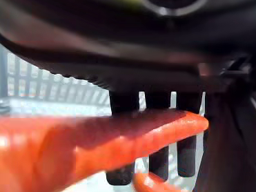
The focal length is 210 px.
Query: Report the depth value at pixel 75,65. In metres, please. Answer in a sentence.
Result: The distance between the lens and pixel 75,65 is 0.067 metres.
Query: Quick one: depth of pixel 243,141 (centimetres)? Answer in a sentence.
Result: Along the camera's viewing axis, pixel 243,141 is 4.7 centimetres out.
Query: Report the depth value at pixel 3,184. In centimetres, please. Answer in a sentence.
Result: From where the picture was taken, pixel 3,184 is about 9.0 centimetres away.
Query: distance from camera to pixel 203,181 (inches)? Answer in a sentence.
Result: Measured from the camera, pixel 203,181 is 2.6 inches away.
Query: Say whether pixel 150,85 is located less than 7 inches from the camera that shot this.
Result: yes
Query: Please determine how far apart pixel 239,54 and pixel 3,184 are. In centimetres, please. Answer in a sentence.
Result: As the crow flies, pixel 239,54 to pixel 3,184 is 9.9 centimetres.
